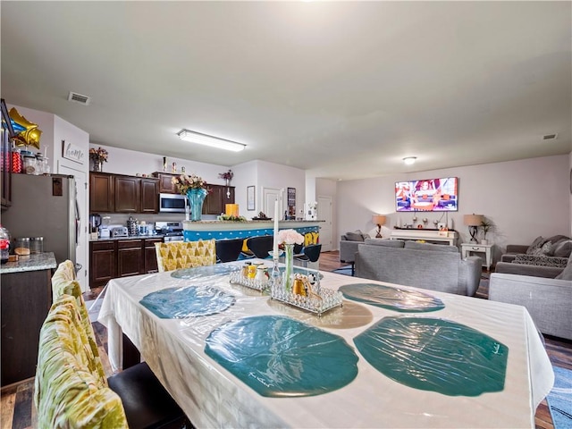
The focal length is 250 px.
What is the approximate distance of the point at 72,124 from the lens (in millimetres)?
3598

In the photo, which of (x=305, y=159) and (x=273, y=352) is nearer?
(x=273, y=352)

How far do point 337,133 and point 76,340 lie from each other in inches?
156

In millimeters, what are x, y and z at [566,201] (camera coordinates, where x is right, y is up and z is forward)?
(5857, 271, 5320)

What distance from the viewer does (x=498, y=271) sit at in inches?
136

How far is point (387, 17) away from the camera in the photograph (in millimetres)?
1687

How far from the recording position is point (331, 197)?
9000 mm

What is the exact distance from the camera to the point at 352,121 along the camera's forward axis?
349cm

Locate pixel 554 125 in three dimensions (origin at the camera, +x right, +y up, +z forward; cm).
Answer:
(380, 126, 360)

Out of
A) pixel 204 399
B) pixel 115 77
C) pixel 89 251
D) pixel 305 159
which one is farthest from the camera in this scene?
pixel 305 159

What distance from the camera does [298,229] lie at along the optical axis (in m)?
4.86

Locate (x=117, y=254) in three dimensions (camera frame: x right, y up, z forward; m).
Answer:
(-2.99, -0.71, 4.51)

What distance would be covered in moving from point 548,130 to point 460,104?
2.15 metres

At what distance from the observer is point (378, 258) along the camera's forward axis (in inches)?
161

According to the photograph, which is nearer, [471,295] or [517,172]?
[471,295]

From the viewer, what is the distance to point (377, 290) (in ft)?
4.84

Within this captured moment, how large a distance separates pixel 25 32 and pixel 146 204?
354cm

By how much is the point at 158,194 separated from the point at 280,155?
265 centimetres

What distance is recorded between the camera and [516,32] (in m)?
1.81

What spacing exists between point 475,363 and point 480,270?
3.80 metres

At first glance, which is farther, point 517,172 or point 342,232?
point 342,232

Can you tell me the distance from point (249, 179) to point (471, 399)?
18.9 feet

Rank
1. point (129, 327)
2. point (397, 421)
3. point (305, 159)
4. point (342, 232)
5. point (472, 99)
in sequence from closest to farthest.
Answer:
point (397, 421)
point (129, 327)
point (472, 99)
point (305, 159)
point (342, 232)
